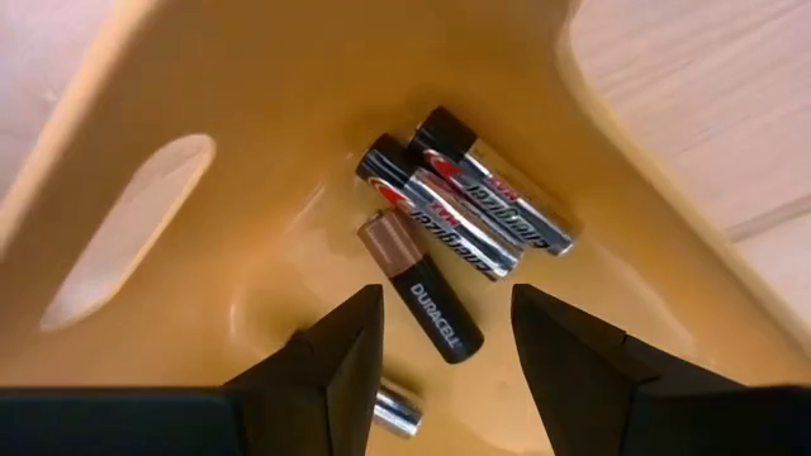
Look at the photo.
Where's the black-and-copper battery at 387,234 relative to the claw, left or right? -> Left.
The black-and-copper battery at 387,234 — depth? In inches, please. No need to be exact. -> 5 inches.
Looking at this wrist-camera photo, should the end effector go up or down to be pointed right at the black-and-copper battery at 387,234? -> Up.
